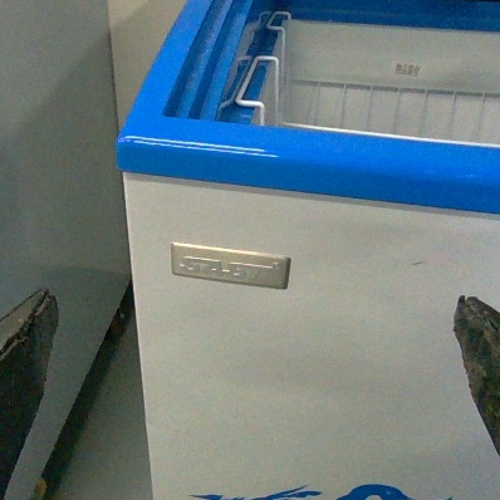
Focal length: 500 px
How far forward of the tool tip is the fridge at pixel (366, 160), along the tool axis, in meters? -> Roughly 0.154 m.
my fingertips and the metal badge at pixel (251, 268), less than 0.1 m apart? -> no
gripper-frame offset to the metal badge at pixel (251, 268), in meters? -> Shift 0.016 m right, 0.116 m down and 0.168 m forward.
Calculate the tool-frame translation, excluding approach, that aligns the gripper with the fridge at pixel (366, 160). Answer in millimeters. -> The in-plane displacement from the gripper axis to the fridge at pixel (366, 160) amounts to 70 mm right and 38 mm down.
